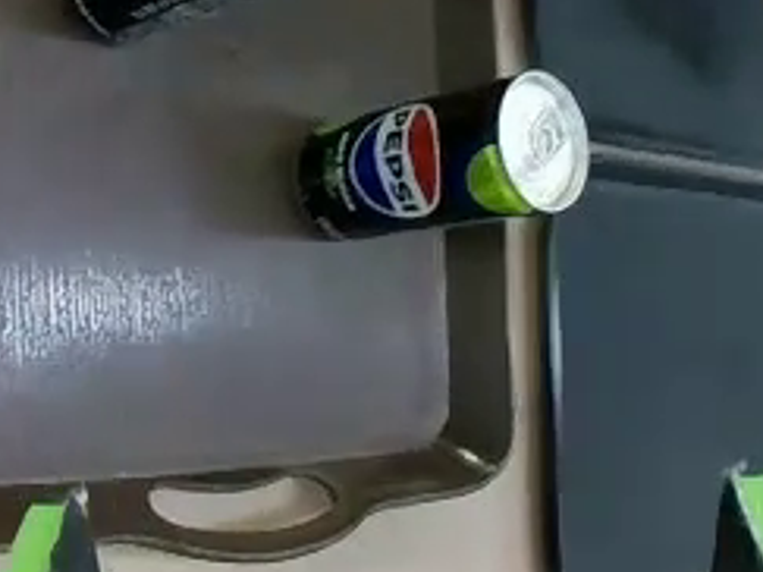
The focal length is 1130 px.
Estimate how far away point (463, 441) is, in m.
0.52
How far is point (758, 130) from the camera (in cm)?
76.4
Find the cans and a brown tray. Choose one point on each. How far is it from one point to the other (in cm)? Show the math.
Cans: at (450, 158), depth: about 40.9 cm
Brown tray: at (177, 331), depth: about 43.1 cm
Offset across the image: about 12.3 cm
Depth offset = 43.1 - 40.9 = 2.2 cm
Total distance = sqrt(offset across the image^2 + depth offset^2) = sqrt(12.3^2 + 2.2^2) = 12.5 cm
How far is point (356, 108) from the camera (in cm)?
50.7
